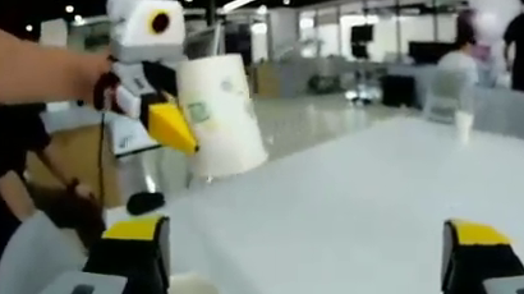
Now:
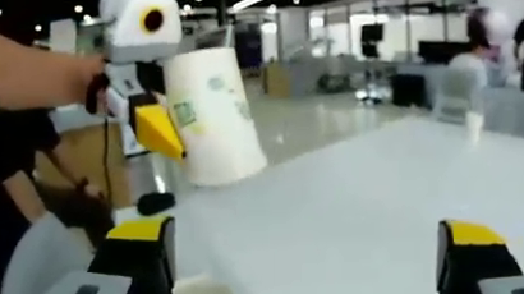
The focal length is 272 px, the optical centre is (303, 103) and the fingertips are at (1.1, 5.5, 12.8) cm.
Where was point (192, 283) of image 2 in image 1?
[179, 281]
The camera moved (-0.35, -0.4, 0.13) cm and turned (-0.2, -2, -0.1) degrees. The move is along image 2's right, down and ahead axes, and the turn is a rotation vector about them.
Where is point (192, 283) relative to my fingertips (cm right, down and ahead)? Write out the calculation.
Match in image 1: (179, 281)
Lens distortion: too large to triangulate
Depth ~ 22.2 cm
Right of the camera ~ -11.7 cm
Down from the camera ~ 18.9 cm
Offset = (right, down, depth) - fingertips = (-11.7, 18.9, 22.2) - (1.1, 5.5, 12.8) = (-12.8, 13.4, 9.4) cm
Between the fingers? no
